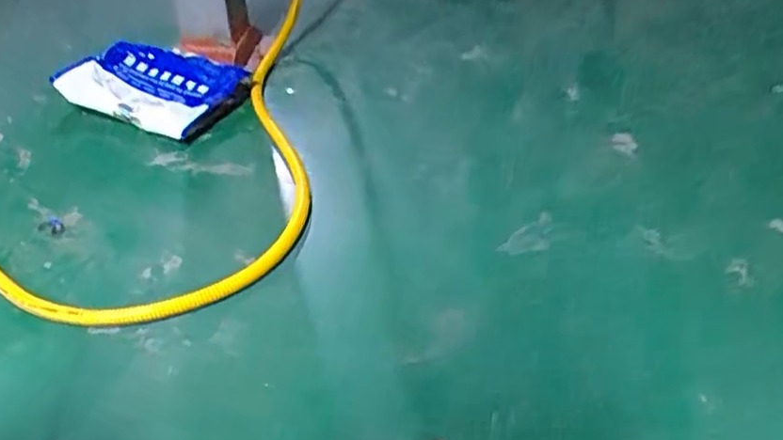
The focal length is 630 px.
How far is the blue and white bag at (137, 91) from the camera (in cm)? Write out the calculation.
Endpoints: (68, 65), (234, 110)
Physical span ≈ 29.0 cm
Span in the image = √((234 - 68)² + (110 - 65)²) = 172 px
Depth = focal length × physical span / span in the image = 630 × 29.0 / 172 = 106.2 cm
